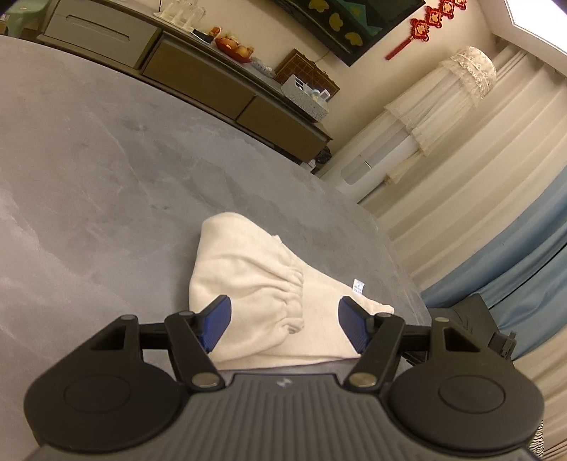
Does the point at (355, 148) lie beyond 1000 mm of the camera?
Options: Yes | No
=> Yes
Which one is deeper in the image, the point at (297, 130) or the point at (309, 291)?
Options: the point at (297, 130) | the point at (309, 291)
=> the point at (297, 130)
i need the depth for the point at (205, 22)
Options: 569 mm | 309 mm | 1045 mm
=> 1045 mm
